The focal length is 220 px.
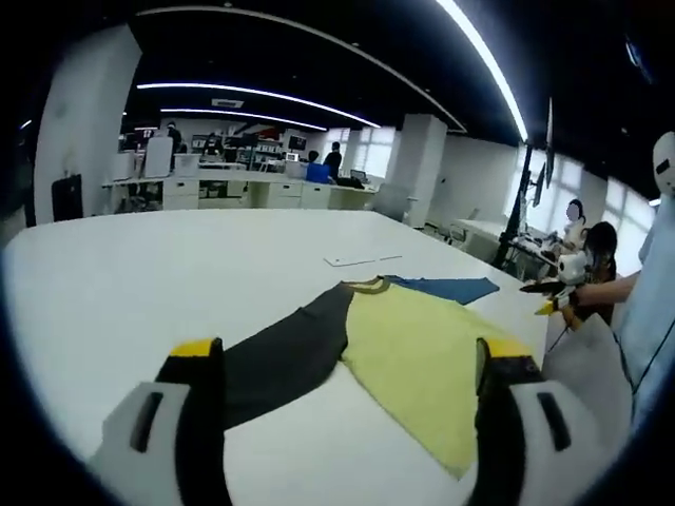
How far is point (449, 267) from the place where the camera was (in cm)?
74.5

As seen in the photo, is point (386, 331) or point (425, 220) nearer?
point (386, 331)

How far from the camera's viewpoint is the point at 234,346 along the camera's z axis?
0.890ft

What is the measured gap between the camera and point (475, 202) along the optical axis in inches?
168.84

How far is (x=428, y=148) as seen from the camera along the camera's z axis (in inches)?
156.37

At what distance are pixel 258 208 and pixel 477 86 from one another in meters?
3.671

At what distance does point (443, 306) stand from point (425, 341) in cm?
14.5

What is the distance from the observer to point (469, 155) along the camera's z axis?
4250 millimetres

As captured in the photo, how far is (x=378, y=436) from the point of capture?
0.617ft

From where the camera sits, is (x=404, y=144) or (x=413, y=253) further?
(x=404, y=144)

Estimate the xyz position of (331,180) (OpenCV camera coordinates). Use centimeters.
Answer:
(-20.2, -90.2, 285.0)

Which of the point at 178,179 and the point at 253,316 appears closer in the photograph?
the point at 253,316

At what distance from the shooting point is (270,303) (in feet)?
1.301

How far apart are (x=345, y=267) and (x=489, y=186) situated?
4824 mm

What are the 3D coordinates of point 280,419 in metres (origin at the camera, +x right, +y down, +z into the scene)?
(-0.077, 0.195, 0.191)

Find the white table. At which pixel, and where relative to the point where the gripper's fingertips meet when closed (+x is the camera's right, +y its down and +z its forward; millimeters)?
(158,274), offset (-430, 9, 248)

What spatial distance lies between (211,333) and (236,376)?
99 millimetres

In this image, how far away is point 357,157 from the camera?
19.567ft

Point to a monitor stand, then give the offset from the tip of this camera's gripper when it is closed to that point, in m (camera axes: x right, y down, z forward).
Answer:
(522, 211), offset (0.892, -0.241, 0.733)
